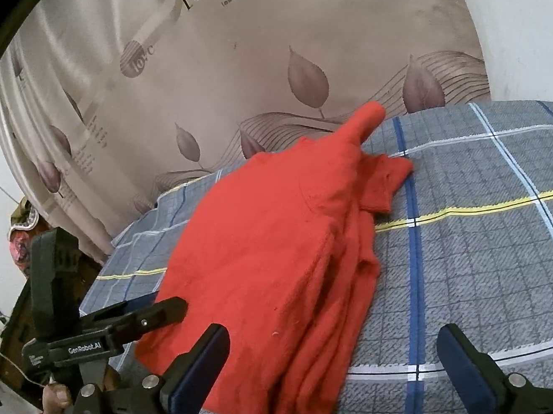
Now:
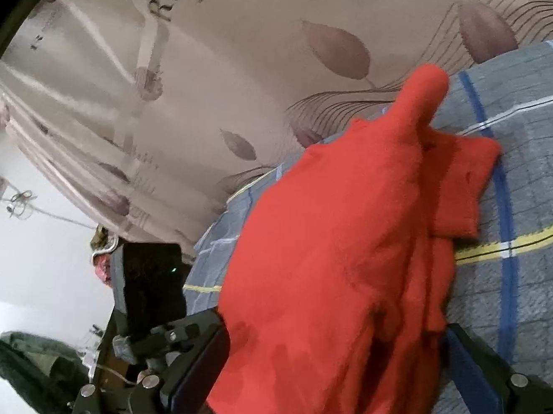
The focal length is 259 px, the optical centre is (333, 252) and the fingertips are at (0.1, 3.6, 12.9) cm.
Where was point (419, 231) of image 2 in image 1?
[354, 201]
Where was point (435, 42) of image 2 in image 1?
[380, 93]
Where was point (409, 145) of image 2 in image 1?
[355, 145]
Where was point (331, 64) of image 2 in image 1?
[297, 91]
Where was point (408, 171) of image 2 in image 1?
[352, 161]
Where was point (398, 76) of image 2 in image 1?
[344, 113]
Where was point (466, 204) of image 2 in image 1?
[385, 193]
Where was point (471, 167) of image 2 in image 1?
[390, 173]
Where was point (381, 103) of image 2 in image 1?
[324, 131]
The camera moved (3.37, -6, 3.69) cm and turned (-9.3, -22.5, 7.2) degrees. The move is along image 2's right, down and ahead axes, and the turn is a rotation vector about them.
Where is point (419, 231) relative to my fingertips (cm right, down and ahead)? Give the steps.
In image 1: (354, 201)
Lens distortion: small
Without the rotation = (354, 201) rotated by (9.3, 22.5, -7.2) degrees = (459, 136)
Shift in y = 136 − 231 = -95 px
Pixels from centre = 136 − 252 = -116 px
Depth = (focal length × move down − pixels from centre × move ahead) / shift = (259 × (-6) − (-116) × 3.69) / (-95) = (-1554 − (-428.04)) / (-95) = -1125.96 / (-95) = 11.9 cm
Right of the camera ≈ 4.1 cm
Down from the camera ≈ -1.0 cm
From the fingertips = (right, down, depth) − fingertips = (4.1, -1.0, 11.9) − (0.1, 3.6, 12.9) = (4.0, -4.6, -1.0) cm
Between the fingers? no
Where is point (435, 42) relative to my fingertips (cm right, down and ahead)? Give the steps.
In image 1: (380, 93)
Lens distortion: too large to triangulate
Depth ≈ 17.5 cm
Right of the camera ≈ 10.0 cm
Down from the camera ≈ -20.6 cm
From the fingertips = (right, down, depth) − fingertips = (10.0, -20.6, 17.5) − (0.1, 3.6, 12.9) = (9.9, -24.2, 4.6) cm
Between the fingers? no
